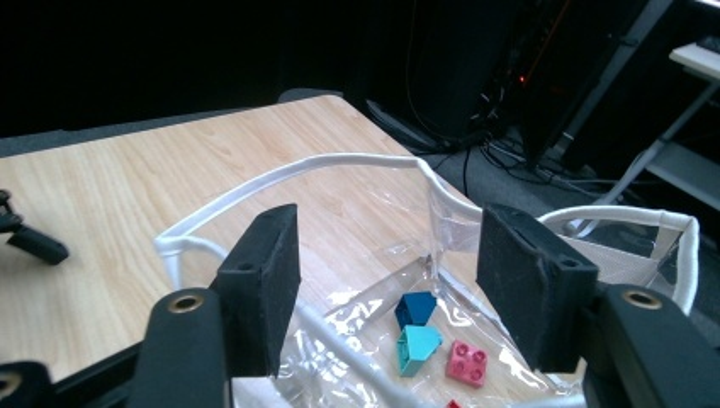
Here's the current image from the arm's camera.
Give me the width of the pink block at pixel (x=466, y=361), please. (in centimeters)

3.3 cm.

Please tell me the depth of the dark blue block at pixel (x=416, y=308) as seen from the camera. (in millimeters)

335 mm.

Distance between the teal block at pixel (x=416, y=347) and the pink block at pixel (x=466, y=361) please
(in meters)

0.055 m.

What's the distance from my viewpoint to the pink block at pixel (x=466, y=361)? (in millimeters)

327 mm.

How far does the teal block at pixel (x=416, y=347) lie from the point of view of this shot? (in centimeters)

30.6 cm.

